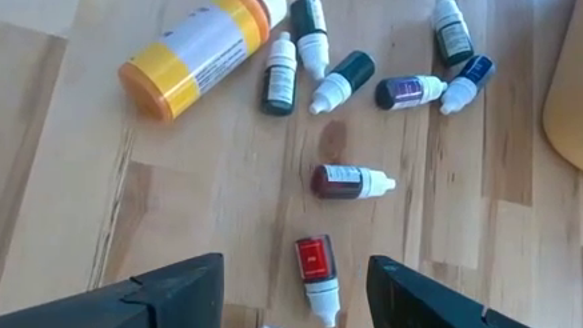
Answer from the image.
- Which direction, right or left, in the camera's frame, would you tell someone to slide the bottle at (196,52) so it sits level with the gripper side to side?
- Right
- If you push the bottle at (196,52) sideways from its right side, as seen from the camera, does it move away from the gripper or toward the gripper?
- Away from the gripper
